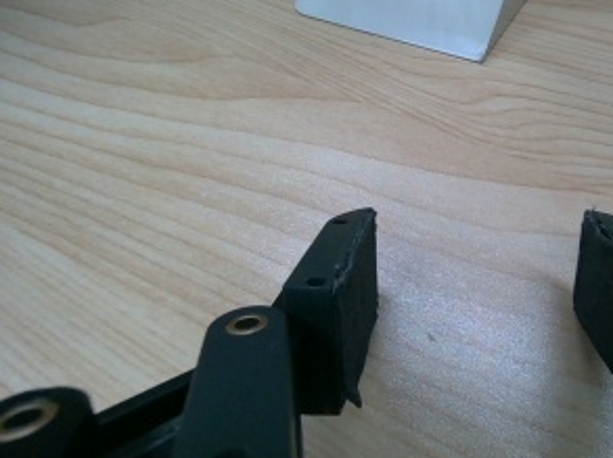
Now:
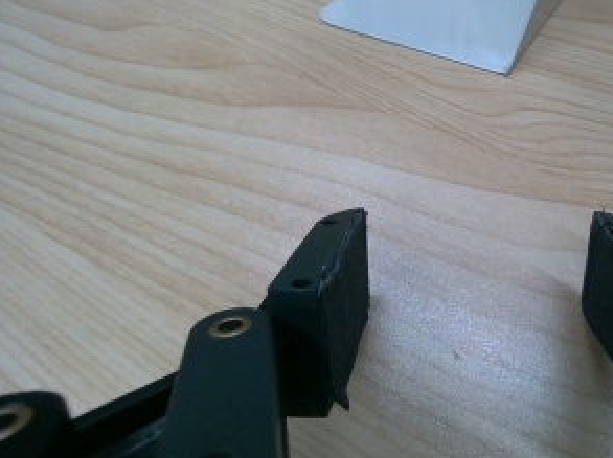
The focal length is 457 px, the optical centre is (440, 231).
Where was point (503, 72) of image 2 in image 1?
[477, 59]
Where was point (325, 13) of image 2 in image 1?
[300, 4]
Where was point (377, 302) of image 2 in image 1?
hidden
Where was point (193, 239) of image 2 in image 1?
[171, 232]
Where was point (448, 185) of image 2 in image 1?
[423, 172]
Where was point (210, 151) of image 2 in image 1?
[186, 145]
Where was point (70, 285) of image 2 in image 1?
[49, 281]
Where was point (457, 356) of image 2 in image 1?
[431, 338]
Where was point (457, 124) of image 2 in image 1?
[431, 112]
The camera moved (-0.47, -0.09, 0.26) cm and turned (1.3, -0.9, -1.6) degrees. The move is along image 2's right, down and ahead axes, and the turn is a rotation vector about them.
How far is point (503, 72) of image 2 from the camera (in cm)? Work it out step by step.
In image 1: (477, 59)
Lens distortion: small
With the camera's turn undone = (477, 59) rotated by (-1.3, 0.9, 1.6) degrees = (489, 72)
Parallax in x = 489 − 503 = -14 px
Pixels from centre = 489 − 440 = 49 px
Depth = (focal length × move right − pixels from centre × move ahead) / parallax = (457 × (-0.47) − 49 × 0.26) / (-14) = (-214.79 − 12.74) / (-14) = -227.53 / (-14) = 16.3 cm
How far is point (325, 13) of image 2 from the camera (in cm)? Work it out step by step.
In image 1: (300, 4)
Lens distortion: small
With the camera's turn undone = (300, 4) rotated by (-1.3, 0.9, 1.6) degrees = (315, 14)
Parallax in x = 315 − 325 = -10 px
Pixels from centre = 315 − 440 = -125 px
Depth = (focal length × move right − pixels from centre × move ahead) / parallax = (457 × (-0.47) − (-125) × 0.26) / (-10) = (-214.79 − (-32.5)) / (-10) = -182.29 / (-10) = 18.2 cm
